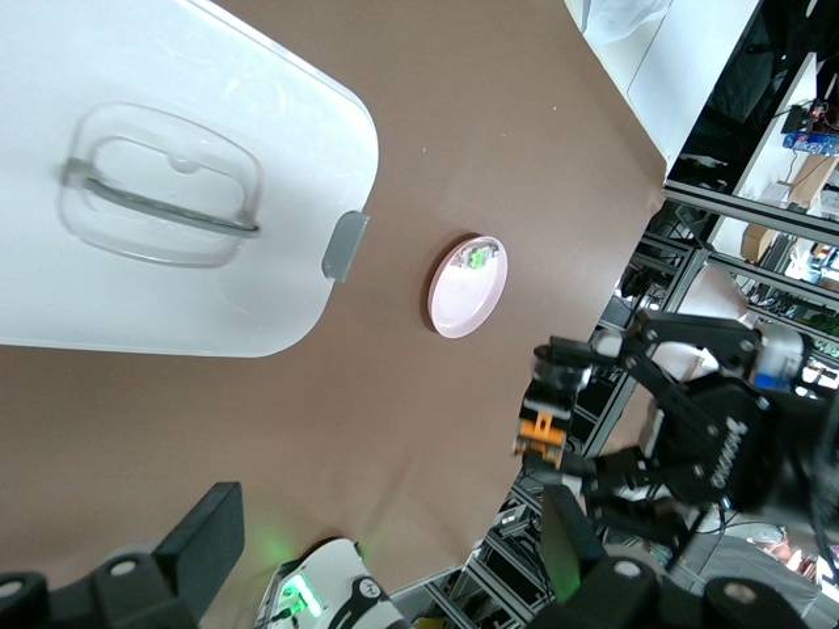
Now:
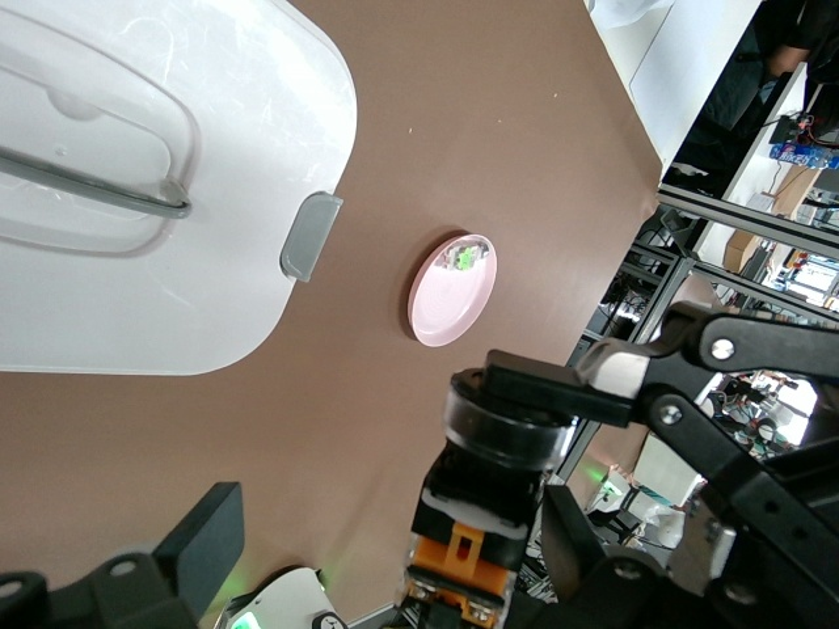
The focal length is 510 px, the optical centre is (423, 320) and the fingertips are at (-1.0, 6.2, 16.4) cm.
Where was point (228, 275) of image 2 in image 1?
[283, 279]
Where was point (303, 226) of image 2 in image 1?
[339, 238]
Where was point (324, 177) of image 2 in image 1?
[354, 199]
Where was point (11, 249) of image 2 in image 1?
[139, 264]
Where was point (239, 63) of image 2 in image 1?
[291, 122]
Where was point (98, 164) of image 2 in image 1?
[197, 202]
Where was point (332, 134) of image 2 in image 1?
[359, 166]
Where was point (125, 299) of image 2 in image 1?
[210, 298]
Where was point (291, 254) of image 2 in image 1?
[330, 261]
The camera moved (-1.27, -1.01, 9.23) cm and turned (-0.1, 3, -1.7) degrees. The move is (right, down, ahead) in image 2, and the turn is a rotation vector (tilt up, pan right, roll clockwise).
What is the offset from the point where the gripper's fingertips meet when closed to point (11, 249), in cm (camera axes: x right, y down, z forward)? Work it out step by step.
In image 1: (139, 264)
Lens distortion: small
Corrected for the turn = (139, 264) rotated by (0.1, -3, 1.7) degrees = (105, 252)
Parallax in x = 105 - 11 = 94 px
Pixels from centre = 105 - 423 = -318 px
Depth = (focal length * move right - pixels from centre * move ahead) / parallax = (510 * (-1.27) - (-318) * 9.23) / 94 = (-647.7 - (-2935.14)) / 94 = 2287.44 / 94 = 24.3 cm
Right of the camera ~ -19.9 cm
Down from the camera ~ -3.4 cm
Offset = (right, down, depth) - fingertips = (-19.9, -3.4, 24.3) - (-1.0, 6.2, 16.4) = (-18.9, -9.6, 7.9) cm
If I closed now, would that point be between the fingertips? no
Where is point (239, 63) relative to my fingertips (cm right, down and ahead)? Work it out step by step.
In image 1: (291, 122)
Lens distortion: small
Corrected for the turn = (291, 122) rotated by (0.1, -3, 1.7) degrees = (268, 114)
Parallax in y = 114 - 63 = 51 px
Pixels from centre = 114 - 320 = -206 px
Depth = (focal length * move down - pixels from centre * move ahead) / parallax = (510 * (-1.01) - (-206) * 9.23) / 51 = (-515.1 - (-1901.38)) / 51 = 1386.28 / 51 = 27.2 cm
Right of the camera ~ -9.9 cm
Down from the camera ~ -13.9 cm
Offset = (right, down, depth) - fingertips = (-9.9, -13.9, 27.2) - (-1.0, 6.2, 16.4) = (-8.9, -20.1, 10.8) cm
If I closed now, would that point be between the fingertips? no
